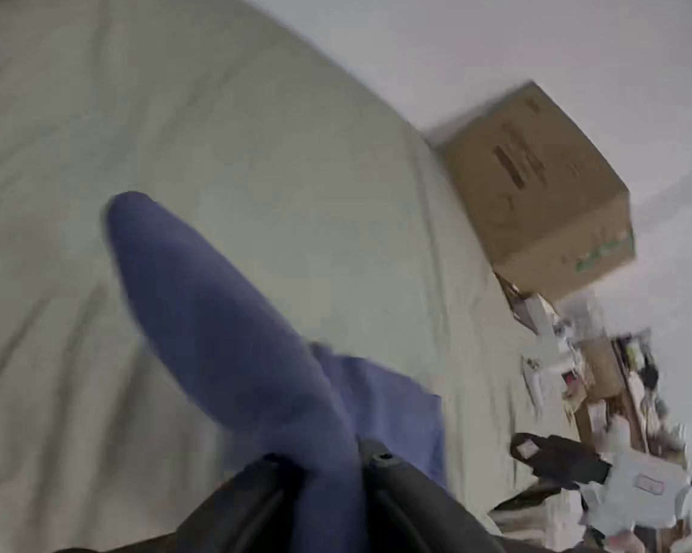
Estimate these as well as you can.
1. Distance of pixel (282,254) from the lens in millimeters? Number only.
363
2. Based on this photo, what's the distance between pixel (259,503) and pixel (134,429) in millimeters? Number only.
169
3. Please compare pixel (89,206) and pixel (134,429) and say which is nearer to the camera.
pixel (134,429)
